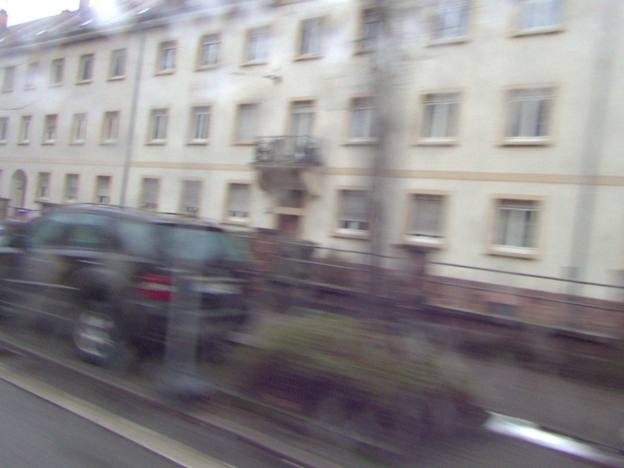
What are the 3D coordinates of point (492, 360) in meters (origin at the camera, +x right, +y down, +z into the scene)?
(2.85, 1.92, 7.82)

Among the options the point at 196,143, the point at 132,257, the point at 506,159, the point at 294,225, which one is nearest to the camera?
the point at 132,257

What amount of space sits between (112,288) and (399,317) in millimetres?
4978

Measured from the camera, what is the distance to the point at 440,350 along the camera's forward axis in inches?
329

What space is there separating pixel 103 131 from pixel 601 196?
22524mm

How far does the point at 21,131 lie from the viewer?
3123 centimetres

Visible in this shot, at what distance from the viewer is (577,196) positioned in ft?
42.1

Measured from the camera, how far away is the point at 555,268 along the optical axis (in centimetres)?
1301

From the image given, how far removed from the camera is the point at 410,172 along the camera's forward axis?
52.1ft

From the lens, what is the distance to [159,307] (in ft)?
18.7

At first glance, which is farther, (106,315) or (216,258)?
(216,258)

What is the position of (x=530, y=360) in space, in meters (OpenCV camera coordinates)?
(3.36, 1.87, 7.54)

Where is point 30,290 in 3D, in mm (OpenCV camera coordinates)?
(-3570, 712, 6966)

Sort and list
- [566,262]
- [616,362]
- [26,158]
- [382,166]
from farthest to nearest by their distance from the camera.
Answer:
[26,158] > [566,262] > [616,362] > [382,166]

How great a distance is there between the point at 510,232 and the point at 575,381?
308 inches

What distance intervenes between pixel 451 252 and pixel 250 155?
8.98 metres

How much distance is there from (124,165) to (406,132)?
22112 millimetres

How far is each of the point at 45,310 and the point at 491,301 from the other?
36.2 ft

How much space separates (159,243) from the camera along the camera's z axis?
5.85 m

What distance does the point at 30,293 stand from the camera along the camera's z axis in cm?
686

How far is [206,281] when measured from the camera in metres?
6.14

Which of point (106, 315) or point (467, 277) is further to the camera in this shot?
point (467, 277)

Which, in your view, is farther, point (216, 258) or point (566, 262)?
point (566, 262)
